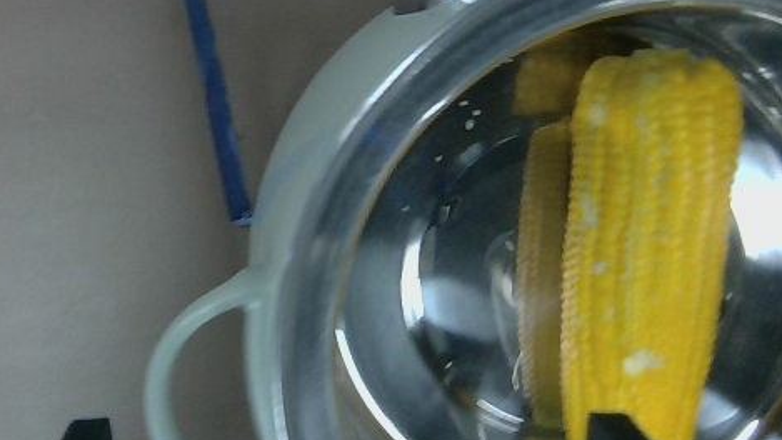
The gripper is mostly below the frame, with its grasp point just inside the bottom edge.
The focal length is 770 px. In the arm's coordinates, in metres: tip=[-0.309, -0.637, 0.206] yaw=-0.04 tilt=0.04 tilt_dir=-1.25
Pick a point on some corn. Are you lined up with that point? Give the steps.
Corn: at (657, 112)
Where the gripper would land: (321, 318)
Offset right in the image ≈ 0.116 m
Offset up in the image ≈ 0.057 m
Image right, in the arm's axes = (cos(yaw), sin(yaw)) = (cos(-0.04), sin(-0.04)) = (0.999, -0.040)
Image up, in the arm's axes = (-sin(yaw), cos(yaw)) = (0.040, 0.999)
Move = offset right × image right + offset up × image up = 0.116 × (0.999, -0.040) + 0.057 × (0.040, 0.999) = (0.118, 0.052) m
Goal = tip + move = (-0.309, -0.637) + (0.118, 0.052) = (-0.191, -0.585) m
Distance to move = √(0.118² + 0.052²) = 0.129 m
Lined up (within 0.02 m)? 0.129 ≥ 0.02, so no
